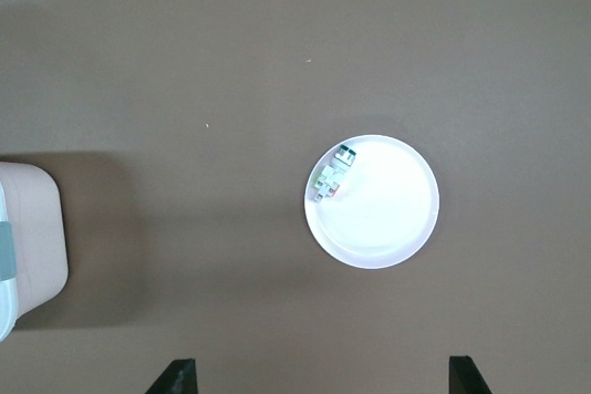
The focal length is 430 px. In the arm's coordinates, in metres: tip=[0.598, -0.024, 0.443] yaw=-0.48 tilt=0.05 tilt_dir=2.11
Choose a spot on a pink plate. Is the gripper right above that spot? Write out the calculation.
Pink plate: at (382, 220)
Going straight down, the gripper lands at: (352, 222)
Offset right in the image ≈ 0.042 m
Offset up in the image ≈ 0.002 m
Image right, in the arm's axes = (cos(yaw), sin(yaw)) = (cos(-0.48), sin(-0.48)) = (0.887, -0.462)
Image up, in the arm's axes = (-sin(yaw), cos(yaw)) = (0.462, 0.887)
Move = offset right × image right + offset up × image up = 0.042 × (0.887, -0.462) + 0.002 × (0.462, 0.887) = (0.038, -0.018) m
Goal = tip + move = (0.598, -0.024) + (0.038, -0.018) = (0.636, -0.042) m
Distance to move = √(0.038² + (-0.018)²) = 0.042 m
Lined up (within 0.02 m)? 0.042 ≥ 0.02, so no
